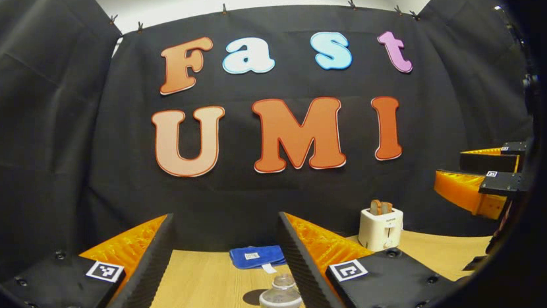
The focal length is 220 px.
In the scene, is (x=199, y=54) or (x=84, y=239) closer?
(x=84, y=239)

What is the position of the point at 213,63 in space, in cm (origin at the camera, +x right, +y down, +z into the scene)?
(-25.6, -46.1, 83.7)

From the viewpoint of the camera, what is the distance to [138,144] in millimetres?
727

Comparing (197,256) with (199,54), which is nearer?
(197,256)

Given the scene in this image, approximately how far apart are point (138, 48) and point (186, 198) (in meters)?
0.991

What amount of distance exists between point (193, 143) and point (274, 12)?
928mm

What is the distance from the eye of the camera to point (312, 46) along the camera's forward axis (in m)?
0.857

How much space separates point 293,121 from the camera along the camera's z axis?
0.769 m

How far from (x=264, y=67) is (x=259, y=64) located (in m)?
0.029

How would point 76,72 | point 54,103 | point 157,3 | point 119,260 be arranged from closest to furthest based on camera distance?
1. point 119,260
2. point 54,103
3. point 76,72
4. point 157,3

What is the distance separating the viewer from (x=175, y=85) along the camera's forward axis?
798 millimetres

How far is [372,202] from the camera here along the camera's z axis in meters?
0.735

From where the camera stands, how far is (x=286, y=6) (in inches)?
37.08

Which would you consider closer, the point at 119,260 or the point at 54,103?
the point at 119,260

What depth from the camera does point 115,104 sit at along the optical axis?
73.5 cm

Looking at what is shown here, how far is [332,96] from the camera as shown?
2.615ft

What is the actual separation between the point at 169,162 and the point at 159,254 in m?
0.692

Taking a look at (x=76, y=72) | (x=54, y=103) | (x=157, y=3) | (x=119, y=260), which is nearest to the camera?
(x=119, y=260)

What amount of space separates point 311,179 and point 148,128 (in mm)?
685

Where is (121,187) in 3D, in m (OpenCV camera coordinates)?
(-0.584, 0.177, 0.668)

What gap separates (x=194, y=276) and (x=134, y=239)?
0.558 meters

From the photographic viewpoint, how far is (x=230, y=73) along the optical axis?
822mm

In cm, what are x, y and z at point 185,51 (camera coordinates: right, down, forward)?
(-41.8, -57.4, 85.8)
